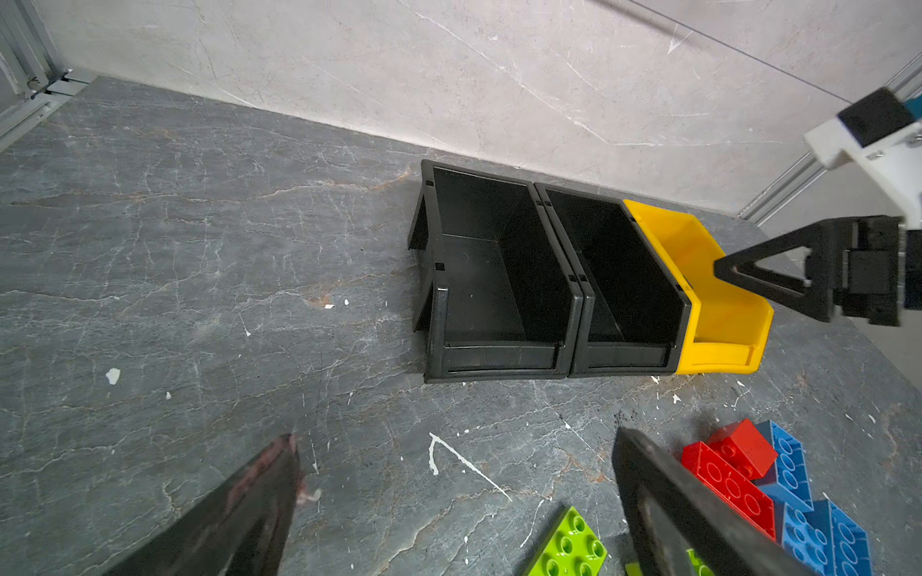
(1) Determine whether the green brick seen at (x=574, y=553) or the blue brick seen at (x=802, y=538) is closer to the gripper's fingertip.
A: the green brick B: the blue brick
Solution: A
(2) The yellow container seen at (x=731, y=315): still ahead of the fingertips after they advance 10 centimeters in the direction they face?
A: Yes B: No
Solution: A
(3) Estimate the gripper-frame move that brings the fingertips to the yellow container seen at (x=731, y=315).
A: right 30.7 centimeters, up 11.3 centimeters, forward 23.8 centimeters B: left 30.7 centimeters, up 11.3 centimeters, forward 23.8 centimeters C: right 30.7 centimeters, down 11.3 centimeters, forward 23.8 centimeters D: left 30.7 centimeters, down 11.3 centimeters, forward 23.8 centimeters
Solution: C
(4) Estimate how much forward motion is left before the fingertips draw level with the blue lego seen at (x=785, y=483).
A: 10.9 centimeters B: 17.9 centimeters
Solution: A
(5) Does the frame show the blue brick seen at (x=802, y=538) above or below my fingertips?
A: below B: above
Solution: A
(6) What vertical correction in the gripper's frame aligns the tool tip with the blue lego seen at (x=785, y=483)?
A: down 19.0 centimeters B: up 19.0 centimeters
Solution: A
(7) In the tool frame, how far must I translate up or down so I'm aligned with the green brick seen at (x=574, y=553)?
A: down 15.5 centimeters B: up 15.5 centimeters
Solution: A
